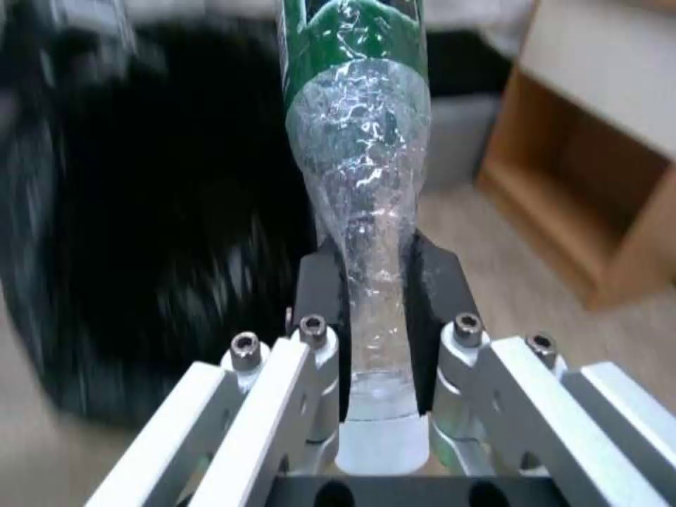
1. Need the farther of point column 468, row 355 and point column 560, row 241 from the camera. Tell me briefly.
Point column 560, row 241, by depth.
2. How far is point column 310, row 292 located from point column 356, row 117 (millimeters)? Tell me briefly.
About 47 millimetres.
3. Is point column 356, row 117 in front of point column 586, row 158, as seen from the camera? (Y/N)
Y
